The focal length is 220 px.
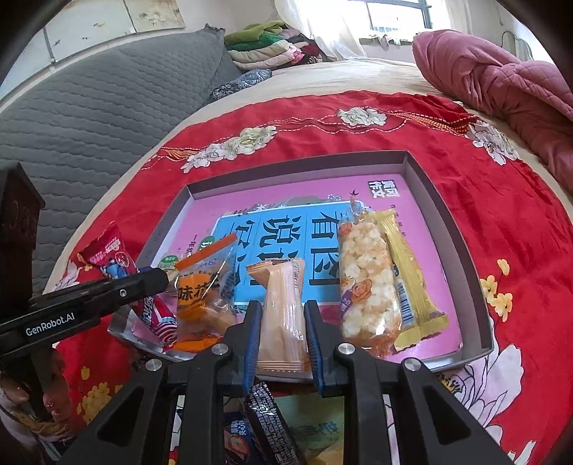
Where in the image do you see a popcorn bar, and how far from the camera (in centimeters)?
(365, 283), 10.7 centimeters

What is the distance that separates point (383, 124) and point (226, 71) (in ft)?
4.677

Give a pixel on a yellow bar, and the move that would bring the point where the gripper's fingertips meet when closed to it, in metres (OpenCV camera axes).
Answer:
(408, 279), offset (0.078, -0.018, -0.006)

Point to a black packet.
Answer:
[269, 422]

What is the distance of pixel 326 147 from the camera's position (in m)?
0.293

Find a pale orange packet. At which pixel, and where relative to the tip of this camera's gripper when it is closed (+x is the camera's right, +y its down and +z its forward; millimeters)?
(283, 300), offset (-1, -10, -15)

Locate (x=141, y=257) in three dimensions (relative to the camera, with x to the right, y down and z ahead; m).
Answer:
(-0.160, 0.008, 0.210)

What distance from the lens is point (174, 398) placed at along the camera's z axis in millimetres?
62

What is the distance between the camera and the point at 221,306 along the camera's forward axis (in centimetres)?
14.3

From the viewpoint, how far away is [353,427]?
1.74 inches

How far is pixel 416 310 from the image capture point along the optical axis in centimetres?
11.3

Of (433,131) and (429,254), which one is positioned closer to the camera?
(429,254)

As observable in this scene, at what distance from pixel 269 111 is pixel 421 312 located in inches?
21.12

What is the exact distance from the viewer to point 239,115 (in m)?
0.495

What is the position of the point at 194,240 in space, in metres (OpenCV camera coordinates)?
(-0.105, -0.012, 0.245)

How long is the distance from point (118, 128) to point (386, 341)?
0.919 metres

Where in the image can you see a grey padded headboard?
(90, 107)

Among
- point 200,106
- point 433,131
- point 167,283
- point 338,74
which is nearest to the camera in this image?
point 167,283

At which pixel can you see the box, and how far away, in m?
(297, 167), 0.253 m

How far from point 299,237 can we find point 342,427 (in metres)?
0.162

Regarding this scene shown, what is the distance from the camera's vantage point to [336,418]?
0.096 metres

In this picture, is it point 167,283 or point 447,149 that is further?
point 447,149

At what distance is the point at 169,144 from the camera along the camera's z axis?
52.6cm
